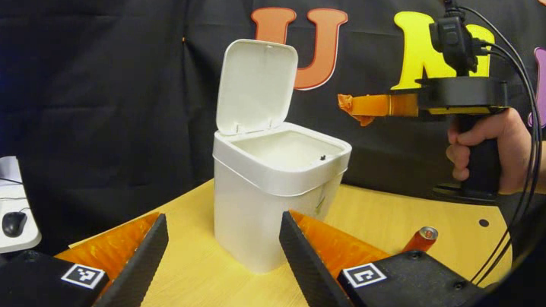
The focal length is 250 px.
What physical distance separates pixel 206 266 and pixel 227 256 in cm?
5.5

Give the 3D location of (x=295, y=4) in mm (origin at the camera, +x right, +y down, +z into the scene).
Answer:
(97, -541, 652)

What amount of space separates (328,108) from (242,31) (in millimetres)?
417

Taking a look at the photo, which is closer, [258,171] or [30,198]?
[258,171]

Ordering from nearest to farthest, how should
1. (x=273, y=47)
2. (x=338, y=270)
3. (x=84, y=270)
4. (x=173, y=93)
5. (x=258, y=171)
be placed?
(x=84, y=270), (x=338, y=270), (x=258, y=171), (x=273, y=47), (x=173, y=93)

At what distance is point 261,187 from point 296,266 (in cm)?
22.7

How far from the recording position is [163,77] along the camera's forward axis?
0.771 m

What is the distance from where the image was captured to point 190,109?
2.877ft

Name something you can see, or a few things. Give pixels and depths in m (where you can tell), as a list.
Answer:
- orange crumpled paper (350, 109)
- pop can (423, 236)
- wooden table (217, 302)
- white bin (269, 201): 0.347 m

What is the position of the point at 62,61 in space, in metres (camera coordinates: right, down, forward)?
(-0.651, -0.305, 0.495)

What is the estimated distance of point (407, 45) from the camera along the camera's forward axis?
56.8 centimetres

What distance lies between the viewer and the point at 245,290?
0.400 metres

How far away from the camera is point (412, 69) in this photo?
59.0 cm

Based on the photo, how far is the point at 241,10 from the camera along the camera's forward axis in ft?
2.328

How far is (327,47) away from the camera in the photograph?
2.196 ft

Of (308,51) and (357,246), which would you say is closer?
(357,246)

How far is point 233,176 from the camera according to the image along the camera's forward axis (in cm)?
39.4

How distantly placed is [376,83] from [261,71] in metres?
0.405
